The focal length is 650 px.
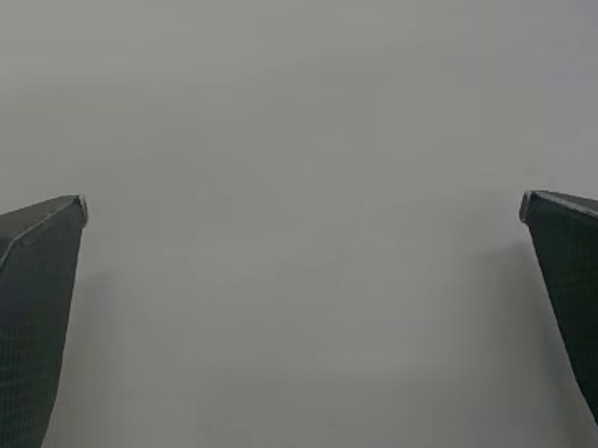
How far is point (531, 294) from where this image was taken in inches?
4.10

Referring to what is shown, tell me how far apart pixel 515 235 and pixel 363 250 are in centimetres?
2.4

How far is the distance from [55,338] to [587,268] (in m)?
0.07

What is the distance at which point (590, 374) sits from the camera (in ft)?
0.28

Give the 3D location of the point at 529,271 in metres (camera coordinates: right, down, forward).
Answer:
(0.036, 0.007, 0.106)

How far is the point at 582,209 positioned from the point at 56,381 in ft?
0.23

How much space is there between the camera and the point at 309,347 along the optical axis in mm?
101

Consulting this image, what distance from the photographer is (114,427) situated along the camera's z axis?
93mm

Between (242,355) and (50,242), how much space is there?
34mm

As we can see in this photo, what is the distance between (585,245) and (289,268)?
0.04 meters

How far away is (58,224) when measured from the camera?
3.38 inches

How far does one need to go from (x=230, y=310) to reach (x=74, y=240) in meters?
0.03

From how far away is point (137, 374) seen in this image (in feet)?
0.32

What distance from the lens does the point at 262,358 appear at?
0.10m

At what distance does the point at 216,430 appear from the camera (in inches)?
3.74

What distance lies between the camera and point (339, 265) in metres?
0.11

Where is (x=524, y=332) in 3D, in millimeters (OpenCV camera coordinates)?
(33, 16, 102)

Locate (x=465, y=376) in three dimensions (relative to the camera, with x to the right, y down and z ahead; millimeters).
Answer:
(24, 22, 99)
